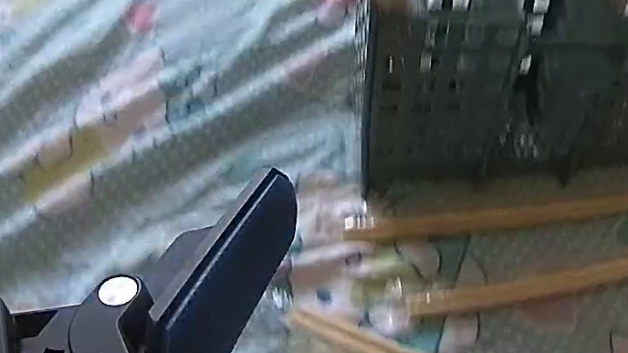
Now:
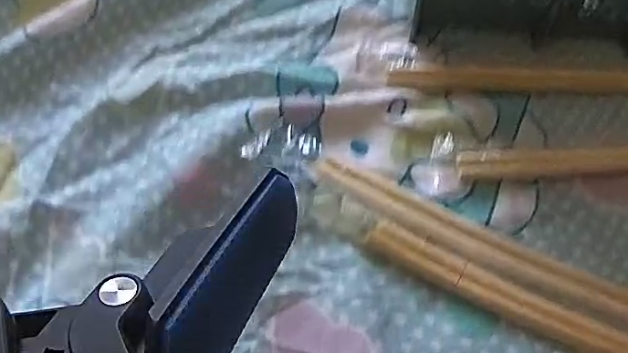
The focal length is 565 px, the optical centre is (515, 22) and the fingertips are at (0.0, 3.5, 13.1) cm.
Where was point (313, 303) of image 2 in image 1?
out of view
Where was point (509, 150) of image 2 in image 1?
[452, 289]
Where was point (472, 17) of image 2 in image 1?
[414, 172]
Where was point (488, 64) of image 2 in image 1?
[431, 212]
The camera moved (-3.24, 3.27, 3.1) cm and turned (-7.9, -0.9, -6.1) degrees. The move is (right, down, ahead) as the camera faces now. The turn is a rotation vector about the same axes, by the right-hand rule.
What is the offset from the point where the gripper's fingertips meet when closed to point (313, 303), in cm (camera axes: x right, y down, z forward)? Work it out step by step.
In image 1: out of view, so can't triangulate
Depth ≈ 14.8 cm
Right of the camera ≈ -6.1 cm
Down from the camera ≈ 8.5 cm
From the fingertips = (right, down, depth) − fingertips = (-6.1, 8.5, 14.8) − (0.0, 3.5, 13.1) = (-6.1, 5.0, 1.7) cm
Would closing now pinch that exact spot? no
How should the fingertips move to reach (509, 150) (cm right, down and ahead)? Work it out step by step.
In image 1: (452, 289)
Lens distortion: too large to triangulate
Depth ≈ 21.0 cm
Right of the camera = (x − centre x) × depth / focal length = (509 − 515) × 21.0 / 565 = -0.2 cm
Down from the camera = (y − centre y) × depth / focal length = (150 − 22) × 21.0 / 565 = 4.8 cm
From the fingertips = (right, down, depth) − fingertips = (-0.2, 4.8, 21.0) − (0.0, 3.5, 13.1) = (-0.2, 1.3, 7.9) cm
Would closing now pinch that exact spot? no
